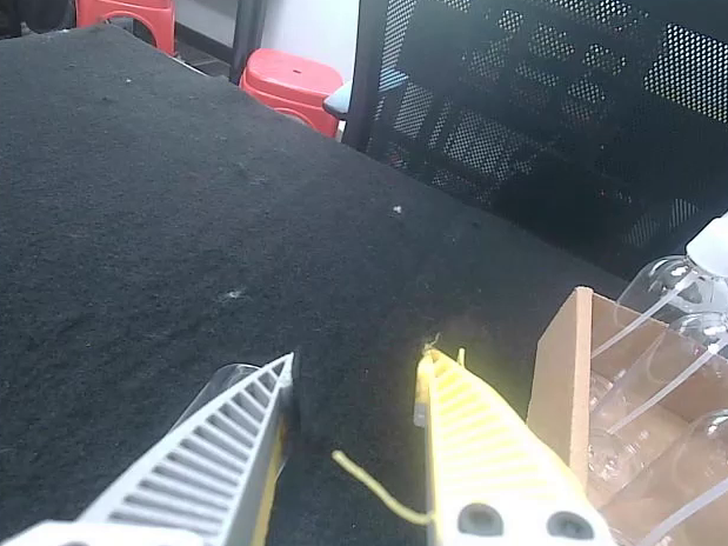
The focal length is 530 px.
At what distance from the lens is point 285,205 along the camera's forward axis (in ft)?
1.115

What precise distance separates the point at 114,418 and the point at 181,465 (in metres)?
0.137

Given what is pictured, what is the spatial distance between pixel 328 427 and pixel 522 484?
153mm

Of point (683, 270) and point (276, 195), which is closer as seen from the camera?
point (683, 270)

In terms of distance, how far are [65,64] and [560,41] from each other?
39.7cm

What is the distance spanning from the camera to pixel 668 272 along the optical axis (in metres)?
0.249

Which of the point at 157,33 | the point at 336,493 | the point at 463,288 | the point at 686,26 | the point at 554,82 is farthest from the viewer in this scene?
the point at 157,33

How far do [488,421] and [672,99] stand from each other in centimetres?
46.4

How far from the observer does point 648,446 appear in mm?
279

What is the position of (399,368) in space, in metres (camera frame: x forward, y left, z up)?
(0.269, -0.018, -0.048)

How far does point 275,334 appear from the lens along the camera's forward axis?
260 millimetres

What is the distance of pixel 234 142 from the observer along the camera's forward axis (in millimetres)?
376

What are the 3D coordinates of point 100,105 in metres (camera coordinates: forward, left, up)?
(0.359, 0.178, 0.113)

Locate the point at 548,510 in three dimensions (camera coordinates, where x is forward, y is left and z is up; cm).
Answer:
(8.1, -2.8, -3.5)

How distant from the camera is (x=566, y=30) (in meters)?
0.456

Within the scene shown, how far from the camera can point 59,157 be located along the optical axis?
307 millimetres

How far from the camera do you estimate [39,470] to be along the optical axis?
0.601 ft

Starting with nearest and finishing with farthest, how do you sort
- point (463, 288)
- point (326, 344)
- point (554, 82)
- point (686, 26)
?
point (326, 344) → point (463, 288) → point (686, 26) → point (554, 82)

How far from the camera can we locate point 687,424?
0.300 m

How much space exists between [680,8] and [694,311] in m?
0.305

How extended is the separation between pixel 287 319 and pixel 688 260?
7.34 inches

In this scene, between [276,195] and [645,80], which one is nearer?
[276,195]

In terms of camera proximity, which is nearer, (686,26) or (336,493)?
(336,493)
